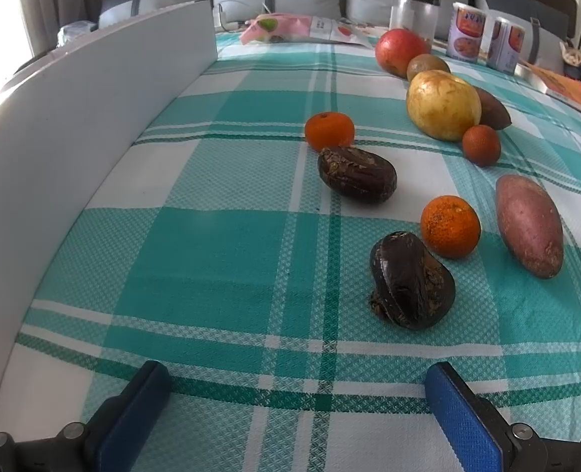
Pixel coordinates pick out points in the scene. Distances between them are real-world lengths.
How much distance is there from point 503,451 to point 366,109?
265 millimetres

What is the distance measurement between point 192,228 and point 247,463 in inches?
4.63

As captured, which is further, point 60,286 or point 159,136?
point 159,136

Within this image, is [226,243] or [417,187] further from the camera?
[417,187]

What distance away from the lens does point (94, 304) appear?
12.9 centimetres

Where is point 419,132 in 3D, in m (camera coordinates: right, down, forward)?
(0.104, -0.087, 0.228)

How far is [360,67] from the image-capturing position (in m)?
0.350

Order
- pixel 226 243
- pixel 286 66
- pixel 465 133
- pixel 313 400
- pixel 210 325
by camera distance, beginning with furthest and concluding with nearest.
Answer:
pixel 286 66, pixel 465 133, pixel 226 243, pixel 210 325, pixel 313 400

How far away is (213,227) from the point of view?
0.525 feet

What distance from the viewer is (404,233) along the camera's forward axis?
11.5 cm

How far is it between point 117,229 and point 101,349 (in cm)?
7.6

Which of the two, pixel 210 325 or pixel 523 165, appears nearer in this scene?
pixel 210 325

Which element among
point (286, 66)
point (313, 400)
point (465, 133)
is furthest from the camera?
point (286, 66)

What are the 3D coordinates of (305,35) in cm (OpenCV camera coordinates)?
(2.3, -33.8, 43.9)

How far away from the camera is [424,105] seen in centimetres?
20.5

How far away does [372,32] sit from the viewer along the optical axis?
92.8cm

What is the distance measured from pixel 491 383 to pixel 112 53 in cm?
30.9

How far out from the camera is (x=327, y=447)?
8.8 centimetres

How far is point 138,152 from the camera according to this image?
22.1cm

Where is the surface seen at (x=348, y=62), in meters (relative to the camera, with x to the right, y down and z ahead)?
(0.075, -0.236, 0.364)

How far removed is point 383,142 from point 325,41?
347mm

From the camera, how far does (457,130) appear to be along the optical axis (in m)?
0.202

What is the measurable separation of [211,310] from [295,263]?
0.143ft
